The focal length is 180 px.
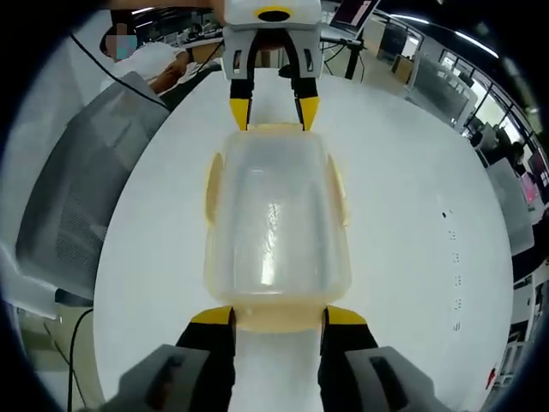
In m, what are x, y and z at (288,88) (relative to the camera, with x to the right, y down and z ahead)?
(0.032, -0.329, 0.367)

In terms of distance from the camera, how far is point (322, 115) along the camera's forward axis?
1.042ft

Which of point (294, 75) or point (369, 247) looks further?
point (369, 247)

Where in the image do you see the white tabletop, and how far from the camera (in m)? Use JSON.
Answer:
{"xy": [412, 231], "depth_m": 0.217}

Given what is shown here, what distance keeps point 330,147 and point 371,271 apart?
8.06 inches

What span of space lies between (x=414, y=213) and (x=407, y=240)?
0.058 m

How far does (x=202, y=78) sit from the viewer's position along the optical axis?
59.1cm

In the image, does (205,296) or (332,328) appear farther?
(205,296)

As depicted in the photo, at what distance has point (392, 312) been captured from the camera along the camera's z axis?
0.171 m

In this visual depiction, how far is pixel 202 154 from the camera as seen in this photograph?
263 millimetres

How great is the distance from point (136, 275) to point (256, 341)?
0.575 feet

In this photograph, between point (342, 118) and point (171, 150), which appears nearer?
point (171, 150)

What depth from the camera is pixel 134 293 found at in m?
0.169

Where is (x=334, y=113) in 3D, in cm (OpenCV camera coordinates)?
(12.5, -22.6, 32.4)

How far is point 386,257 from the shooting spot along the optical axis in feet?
0.661

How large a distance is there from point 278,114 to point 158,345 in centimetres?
42.4

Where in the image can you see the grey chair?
(77, 197)

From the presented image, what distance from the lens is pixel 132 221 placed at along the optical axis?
21.2 centimetres

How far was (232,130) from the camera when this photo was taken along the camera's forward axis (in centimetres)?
28.7
